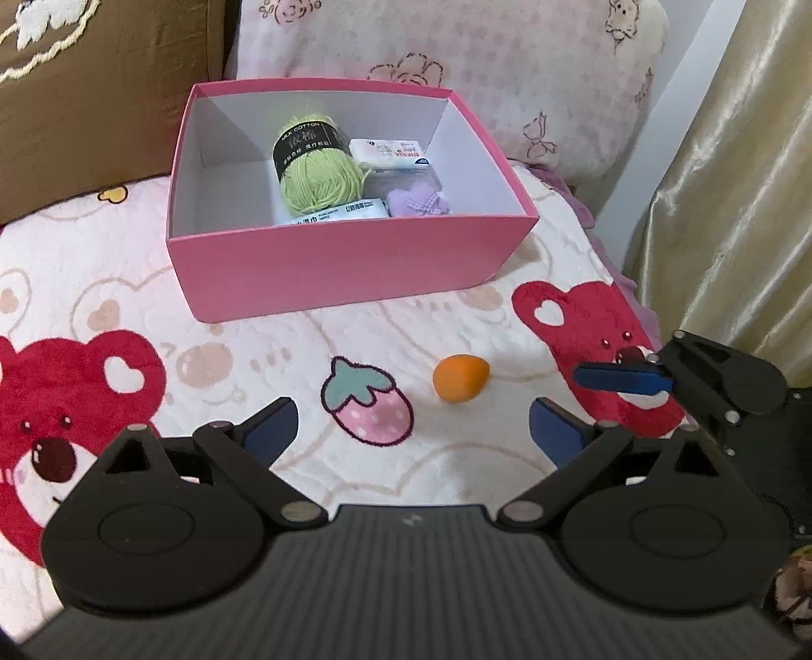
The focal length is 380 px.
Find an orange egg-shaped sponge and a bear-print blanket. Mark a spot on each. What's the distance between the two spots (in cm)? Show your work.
Orange egg-shaped sponge: pixel (461, 378), depth ≈ 29.8 cm
Bear-print blanket: pixel (182, 342), depth ≈ 27.4 cm
Gap in the image plane ≈ 23.1 cm
Depth gap = 29.8 - 27.4 = 2.4 cm
Distance = √(gap in the image plane² + depth gap²) = √(23.1² + 2.4²) = 23.2 cm
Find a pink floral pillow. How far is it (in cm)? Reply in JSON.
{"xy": [457, 66], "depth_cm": 38.5}
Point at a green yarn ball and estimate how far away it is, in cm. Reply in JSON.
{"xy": [317, 173], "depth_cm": 31.7}
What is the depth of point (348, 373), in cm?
30.4
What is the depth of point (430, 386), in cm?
31.7
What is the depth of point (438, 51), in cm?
36.1
